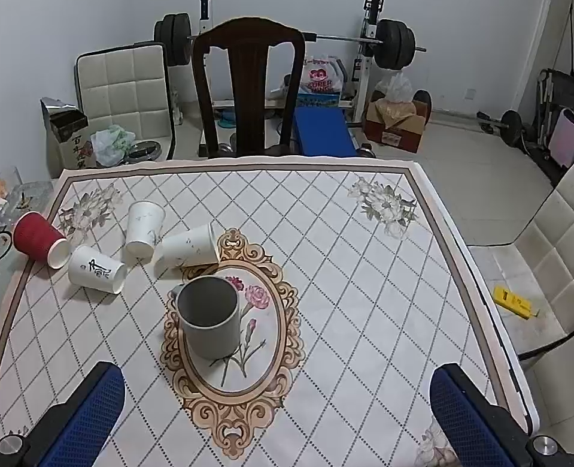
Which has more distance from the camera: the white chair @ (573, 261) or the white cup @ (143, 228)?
The white chair.
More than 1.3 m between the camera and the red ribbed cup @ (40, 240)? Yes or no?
No.
